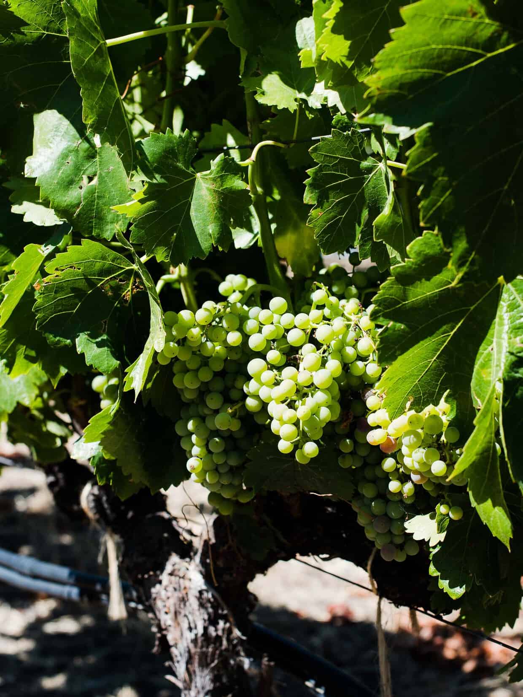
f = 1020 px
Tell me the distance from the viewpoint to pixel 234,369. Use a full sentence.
The distance between the lens and pixel 234,369 is 79.3cm.
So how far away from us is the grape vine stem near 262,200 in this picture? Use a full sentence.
From where the picture was taken, the grape vine stem near 262,200 is about 81.8cm away.
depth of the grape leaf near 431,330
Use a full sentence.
The depth of the grape leaf near 431,330 is 67.5cm.
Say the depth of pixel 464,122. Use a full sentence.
The distance between the camera and pixel 464,122 comes out to 60.2cm.
